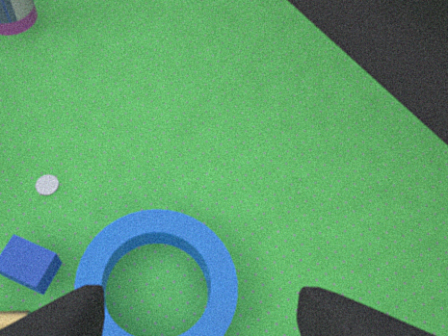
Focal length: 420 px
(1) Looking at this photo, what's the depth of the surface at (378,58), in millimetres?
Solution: 540mm
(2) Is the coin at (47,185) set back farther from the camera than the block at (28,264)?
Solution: yep
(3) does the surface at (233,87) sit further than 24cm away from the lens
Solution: yep
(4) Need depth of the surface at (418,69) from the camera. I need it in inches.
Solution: 19.9in
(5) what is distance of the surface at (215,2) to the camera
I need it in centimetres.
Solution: 47.6cm
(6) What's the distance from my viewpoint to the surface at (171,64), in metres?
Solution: 0.422m
